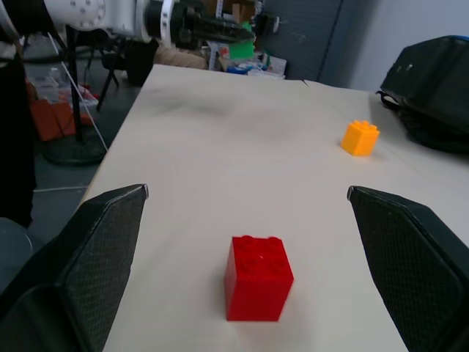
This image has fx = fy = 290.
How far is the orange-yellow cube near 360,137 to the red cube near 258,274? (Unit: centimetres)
31.4 centimetres
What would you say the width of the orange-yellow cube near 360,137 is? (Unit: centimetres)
4.5 centimetres
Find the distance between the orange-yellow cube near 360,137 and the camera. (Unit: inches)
15.8 inches
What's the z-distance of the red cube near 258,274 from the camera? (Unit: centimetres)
15.6 centimetres
